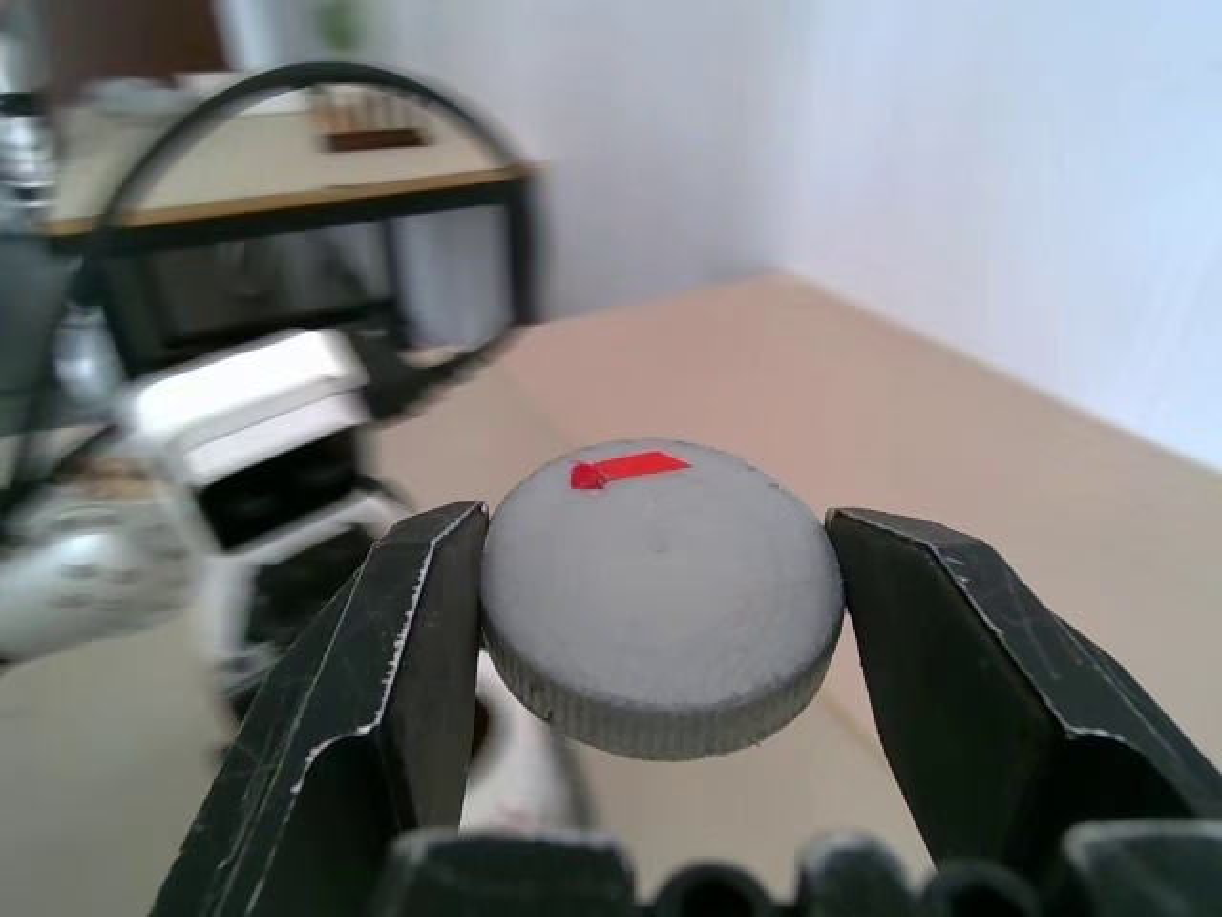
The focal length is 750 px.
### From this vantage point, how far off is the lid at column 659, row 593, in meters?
About 0.092 meters.

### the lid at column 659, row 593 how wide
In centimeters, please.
Looks like 4.5 centimeters.

